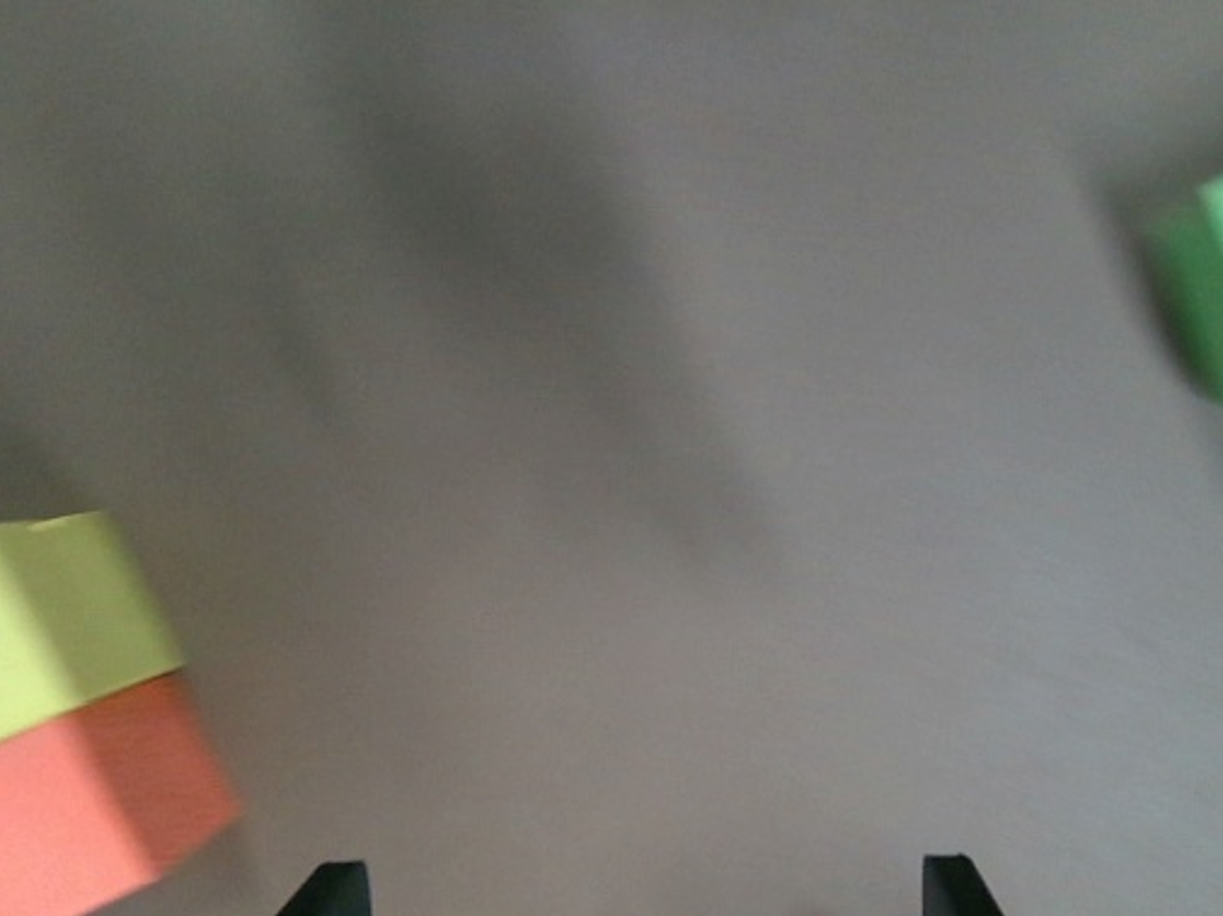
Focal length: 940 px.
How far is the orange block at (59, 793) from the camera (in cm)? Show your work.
Physical size ≈ 5.8 cm
Edge pixels: (30, 730), (109, 899)
Size in the image = √((109 - 30)² + (899 - 730)²) = 187 px
Distance from the camera = focal length × physical size / size in the image = 940 × 5.8 / 187 = 29.2 cm
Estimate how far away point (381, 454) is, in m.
0.324
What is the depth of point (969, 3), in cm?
29.0
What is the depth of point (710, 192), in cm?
30.4
